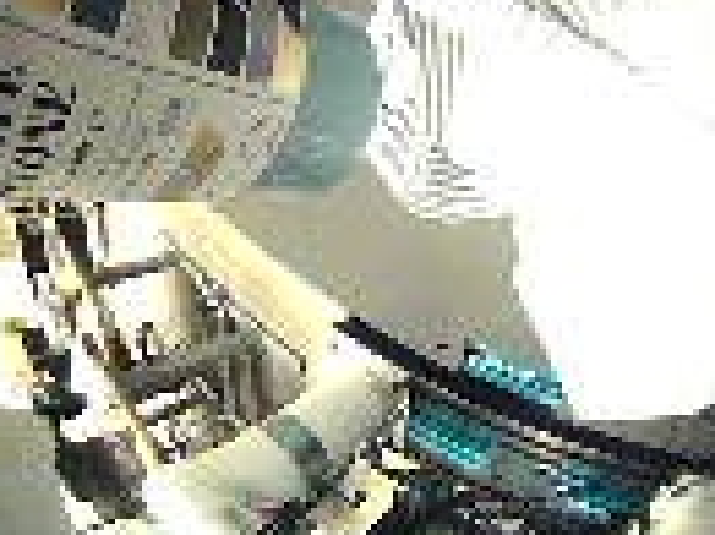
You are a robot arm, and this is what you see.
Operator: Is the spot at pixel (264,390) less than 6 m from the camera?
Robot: Yes.
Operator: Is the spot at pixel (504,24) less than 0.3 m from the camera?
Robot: Yes.
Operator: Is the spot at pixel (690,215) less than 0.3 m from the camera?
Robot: Yes.
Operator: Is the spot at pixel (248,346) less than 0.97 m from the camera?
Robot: No.
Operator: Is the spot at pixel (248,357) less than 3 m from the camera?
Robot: Yes.
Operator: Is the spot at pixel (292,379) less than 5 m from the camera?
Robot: Yes.
